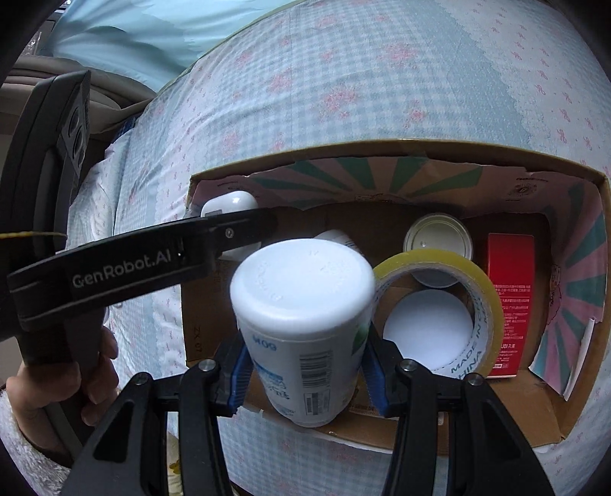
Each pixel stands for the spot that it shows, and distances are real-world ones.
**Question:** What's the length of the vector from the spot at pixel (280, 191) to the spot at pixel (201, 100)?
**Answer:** 14.9 inches.

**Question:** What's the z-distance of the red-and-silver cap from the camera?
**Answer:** Red-and-silver cap not visible.

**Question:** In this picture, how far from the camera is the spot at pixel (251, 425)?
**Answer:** 10.5 inches.

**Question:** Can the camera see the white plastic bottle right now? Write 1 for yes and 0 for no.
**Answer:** 1

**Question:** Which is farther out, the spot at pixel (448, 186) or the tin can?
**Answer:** The tin can.

